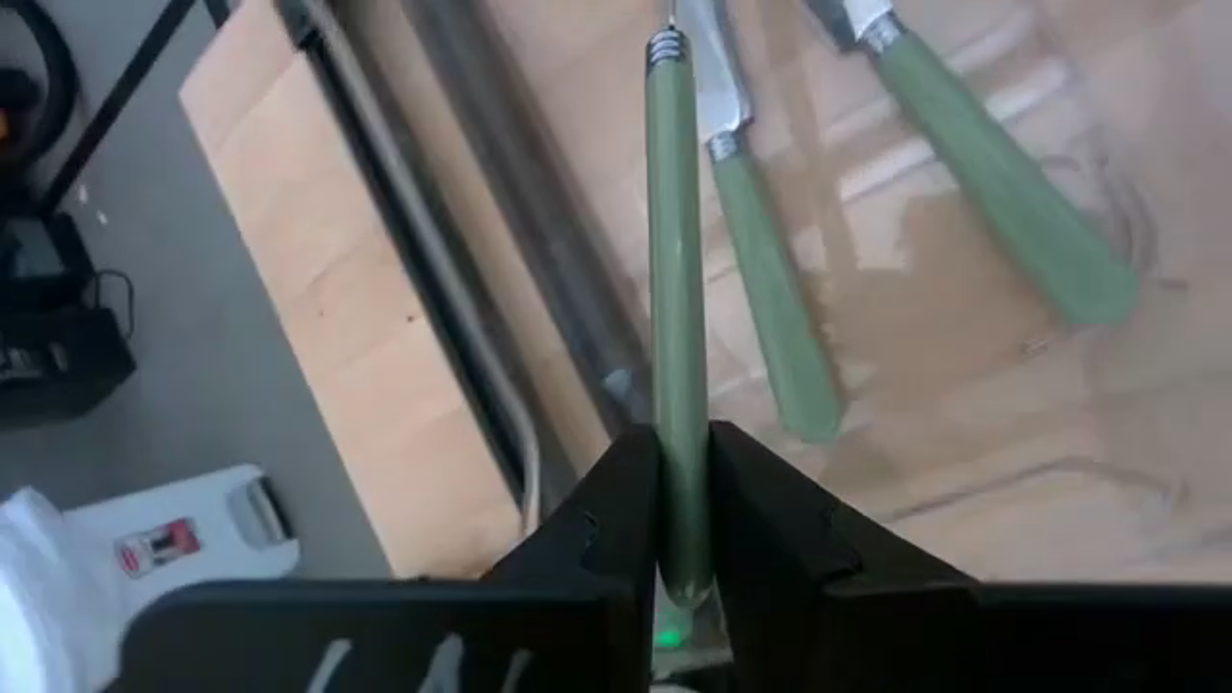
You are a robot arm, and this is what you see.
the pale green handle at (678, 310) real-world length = 9.5 centimetres.
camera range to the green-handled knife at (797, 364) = 21.1 centimetres.
